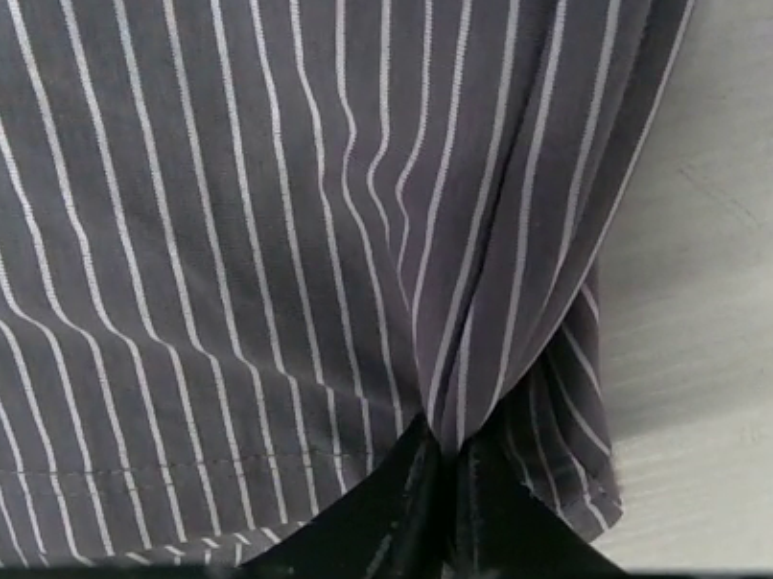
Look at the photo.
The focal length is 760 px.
- Lateral offset direction of the striped cloth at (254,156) relative to the TCP: left or right? Answer in a sentence.
- The lateral correction needed for the striped cloth is to the left.
- how far do I still have to push forward to be even with the striped cloth
Roughly is fine. Answer in a sentence.
- Looking down the gripper's axis, the fingertips are behind the striped cloth by 19 mm.
